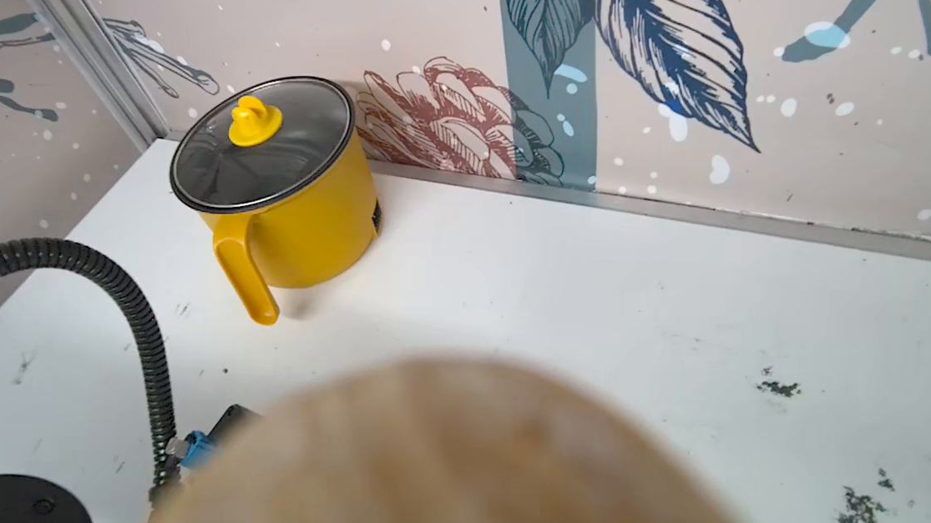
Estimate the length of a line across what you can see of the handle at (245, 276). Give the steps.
Physical span: about 9.3 cm
Opposite edges: (229, 215), (257, 322)
Span in pixels = sqrt((257 - 229)^2 + (322 - 215)^2) = 111 px
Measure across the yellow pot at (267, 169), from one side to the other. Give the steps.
Physical span: about 14.3 cm
Opposite edges: (213, 233), (360, 144)
Span in pixels = sqrt((360 - 213)^2 + (233 - 144)^2) = 172 px
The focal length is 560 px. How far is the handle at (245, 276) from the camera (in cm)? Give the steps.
Depth = focal length * physical span / span in pixels = 560 * 9.3 / 111 = 46.9 cm
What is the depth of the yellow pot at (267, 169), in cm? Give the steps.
Depth = focal length * physical span / span in pixels = 560 * 14.3 / 172 = 46.6 cm
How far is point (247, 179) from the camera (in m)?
0.472
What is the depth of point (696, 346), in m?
0.446
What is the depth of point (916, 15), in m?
0.379
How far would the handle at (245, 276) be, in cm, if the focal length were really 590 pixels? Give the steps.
Depth = focal length * physical span / span in pixels = 590 * 9.3 / 111 = 49.4 cm
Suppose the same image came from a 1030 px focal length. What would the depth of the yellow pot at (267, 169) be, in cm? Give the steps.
Depth = focal length * physical span / span in pixels = 1030 * 14.3 / 172 = 85.6 cm
